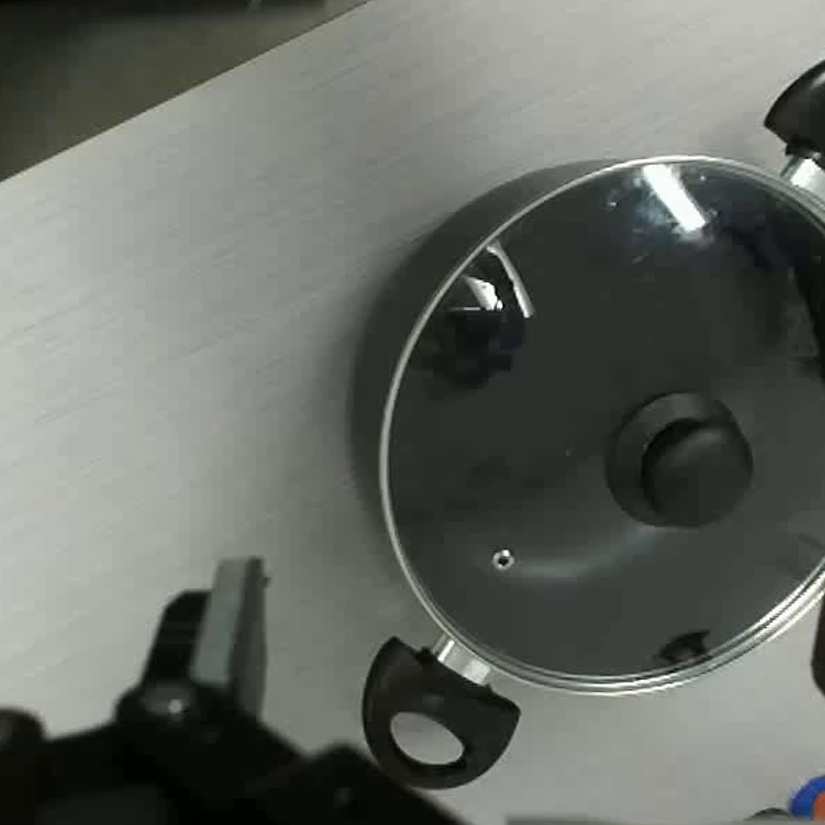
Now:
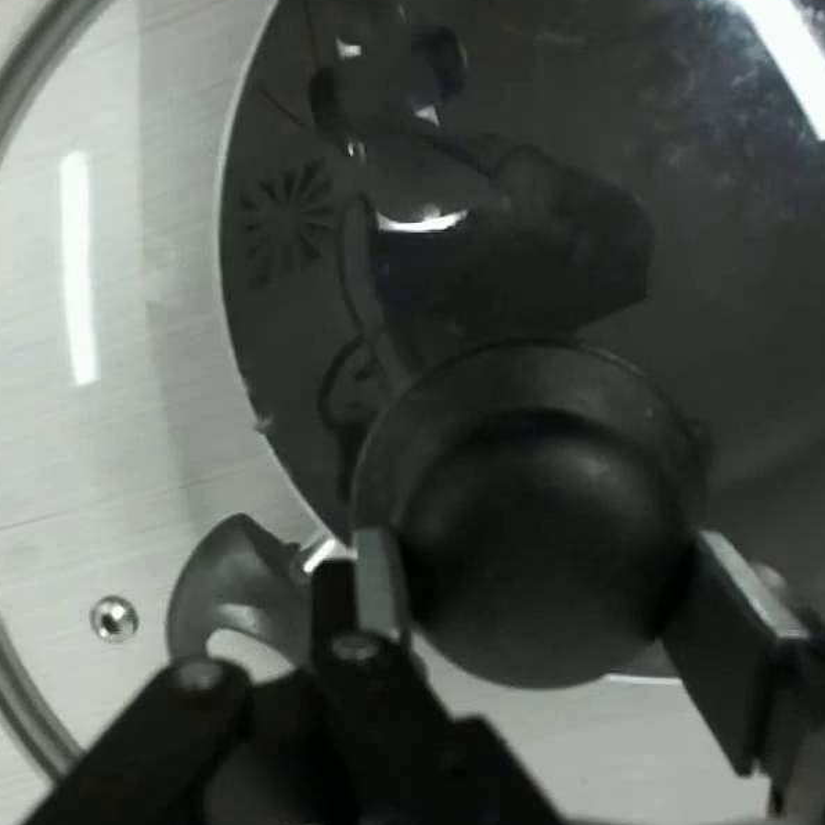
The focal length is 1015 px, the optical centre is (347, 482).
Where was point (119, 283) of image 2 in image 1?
[219, 501]
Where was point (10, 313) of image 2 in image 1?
[137, 537]
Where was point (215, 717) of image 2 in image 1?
on the gripper
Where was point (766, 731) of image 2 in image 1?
on the gripper
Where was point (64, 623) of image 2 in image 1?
hidden
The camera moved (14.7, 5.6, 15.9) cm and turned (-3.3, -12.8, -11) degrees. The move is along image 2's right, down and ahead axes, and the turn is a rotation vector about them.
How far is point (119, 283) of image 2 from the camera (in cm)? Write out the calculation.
Match in image 1: (219, 501)
Lens distortion: small
Without the rotation = (219, 501) rotated by (3.3, 12.8, 11) degrees = (450, 440)
Disparity in x = 450 - 119 = 331 px
Pixels from centre = 450 - 347 = 103 px
Depth = (focal length * move right - pixels from centre * move ahead) / disparity = (1015 * 14.7 - 103 * 15.9) / 331 = (14920.5 - 1637.7) / 331 = 13282.8 / 331 = 40.1 cm
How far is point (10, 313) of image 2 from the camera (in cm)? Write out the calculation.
Match in image 1: (137, 537)
Lens distortion: small
Without the rotation = (137, 537) rotated by (3.3, 12.8, 11) degrees = (365, 459)
Disparity in x = 365 - 10 = 355 px
Pixels from centre = 365 - 347 = 18 px
Depth = (focal length * move right - pixels from centre * move ahead) / disparity = (1015 * 14.7 - 18 * 15.9) / 355 = (14920.5 - 286.2) / 355 = 14634.3 / 355 = 41.2 cm
